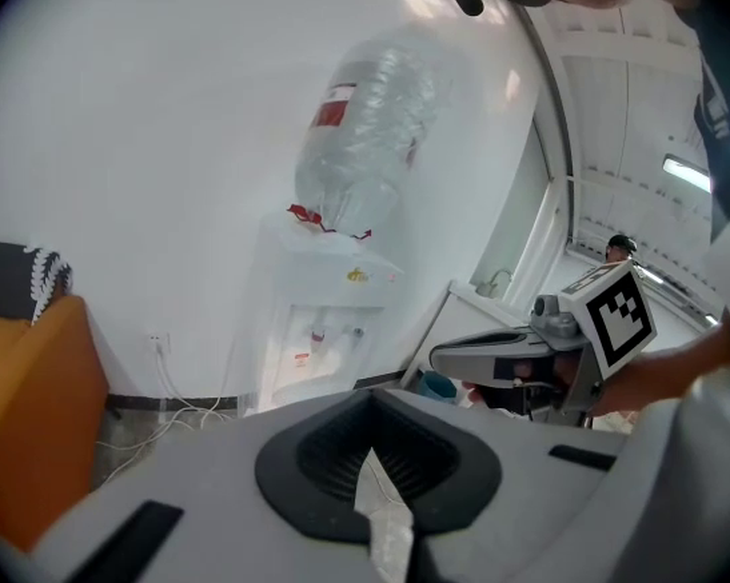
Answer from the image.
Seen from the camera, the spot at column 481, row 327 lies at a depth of one hundred four centimetres.
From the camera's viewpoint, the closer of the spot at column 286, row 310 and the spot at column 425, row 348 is the spot at column 286, row 310.
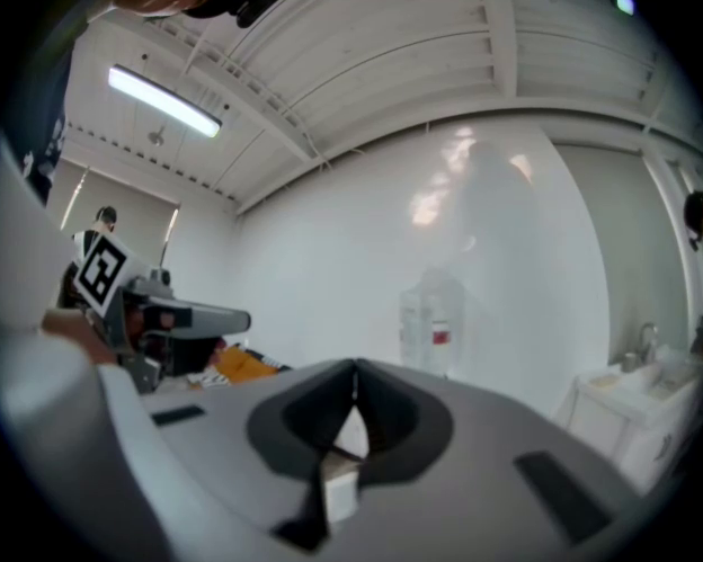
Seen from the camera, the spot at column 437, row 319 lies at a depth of sixty-seven centimetres.
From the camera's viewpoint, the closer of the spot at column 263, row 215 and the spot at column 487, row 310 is the spot at column 487, row 310.
